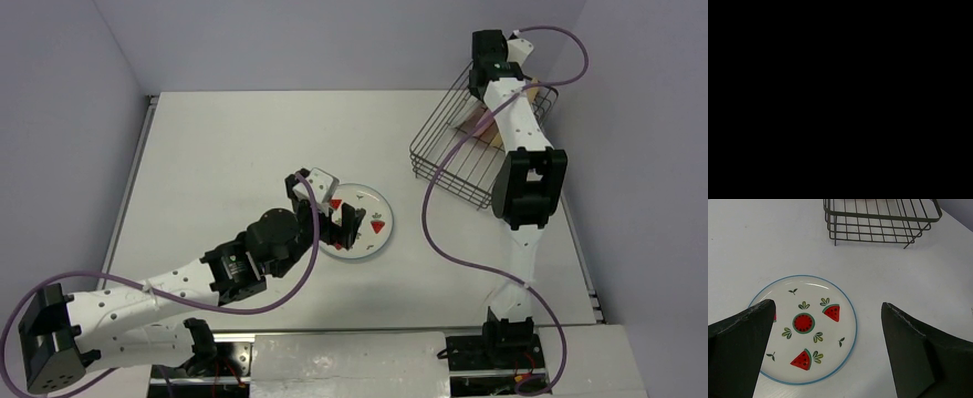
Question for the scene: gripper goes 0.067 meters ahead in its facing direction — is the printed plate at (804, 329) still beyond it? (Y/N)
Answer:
Y.
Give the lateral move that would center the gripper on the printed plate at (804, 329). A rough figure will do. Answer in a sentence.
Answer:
Seen from the wrist camera, the printed plate at (804, 329) is offset from the fingertips by 0.05 meters left.
